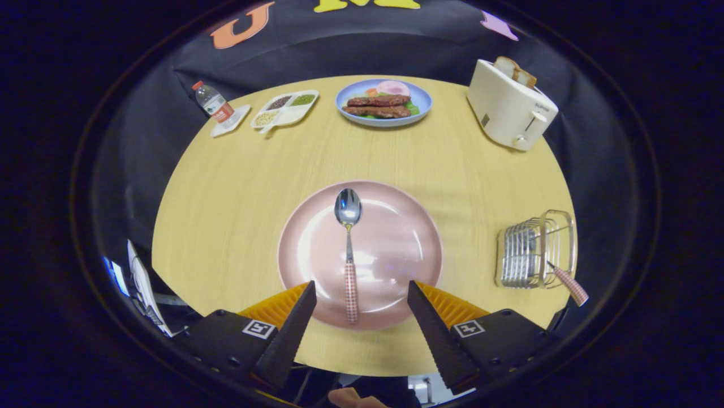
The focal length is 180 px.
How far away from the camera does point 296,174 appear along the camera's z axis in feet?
0.916

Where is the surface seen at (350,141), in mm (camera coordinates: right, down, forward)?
(-28, -133, 303)

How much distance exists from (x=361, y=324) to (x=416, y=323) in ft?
0.234

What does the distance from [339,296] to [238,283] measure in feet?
0.551

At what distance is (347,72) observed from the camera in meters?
0.456

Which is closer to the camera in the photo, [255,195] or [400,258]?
[400,258]

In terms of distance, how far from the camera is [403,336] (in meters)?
0.173

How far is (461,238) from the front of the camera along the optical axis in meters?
0.224

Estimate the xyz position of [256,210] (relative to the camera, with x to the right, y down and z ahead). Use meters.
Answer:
(-0.179, 0.005, 0.257)

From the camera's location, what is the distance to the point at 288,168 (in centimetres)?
28.7

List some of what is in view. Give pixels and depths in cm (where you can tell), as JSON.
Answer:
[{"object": "spoon", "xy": [349, 249], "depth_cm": 22.3}, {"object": "pink plate", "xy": [396, 238], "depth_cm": 22.7}, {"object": "fork", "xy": [568, 283]}, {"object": "holder", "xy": [534, 249]}]

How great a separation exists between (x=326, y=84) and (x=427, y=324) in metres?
0.615

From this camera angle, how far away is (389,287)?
0.202 m

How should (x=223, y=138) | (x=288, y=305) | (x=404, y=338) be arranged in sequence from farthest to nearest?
1. (x=223, y=138)
2. (x=404, y=338)
3. (x=288, y=305)

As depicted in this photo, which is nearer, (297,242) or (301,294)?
(301,294)

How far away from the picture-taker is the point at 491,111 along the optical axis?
23.3 centimetres

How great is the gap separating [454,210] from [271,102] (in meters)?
0.525

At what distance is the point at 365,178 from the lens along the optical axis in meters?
0.269
